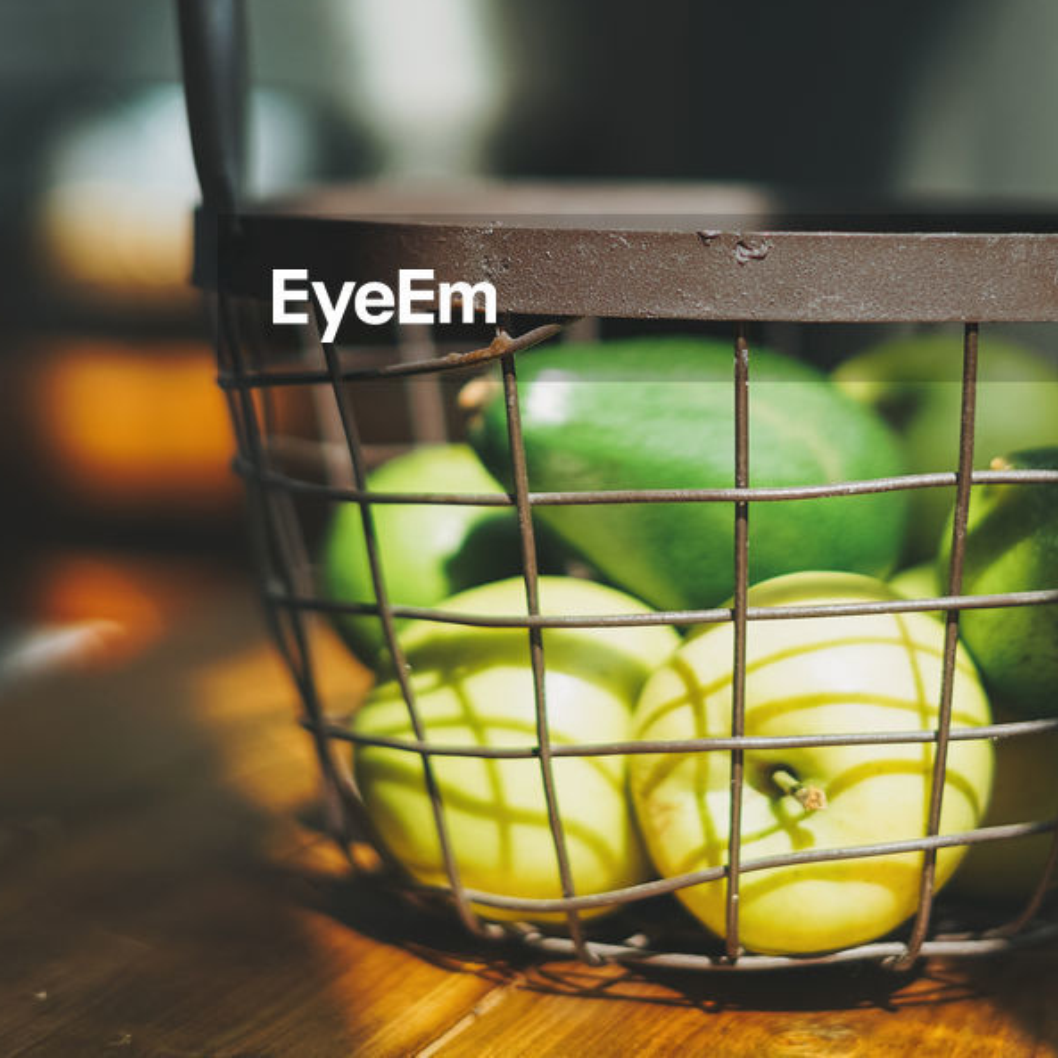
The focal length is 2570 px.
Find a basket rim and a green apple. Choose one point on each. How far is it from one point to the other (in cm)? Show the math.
Basket rim: at (780, 257), depth ≈ 51.8 cm
Green apple: at (810, 773), depth ≈ 54.7 cm
Difference in the image plane ≈ 11.0 cm
Depth difference = 54.7 − 51.8 = 2.9 cm
Total distance = √(difference in the image plane² + depth difference²) = √(11.0² + 2.9²) = 11.4 cm
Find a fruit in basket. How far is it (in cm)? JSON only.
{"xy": [696, 450], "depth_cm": 56.7}
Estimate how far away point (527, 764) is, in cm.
56.2
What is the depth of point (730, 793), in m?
0.541
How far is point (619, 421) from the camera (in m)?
0.570
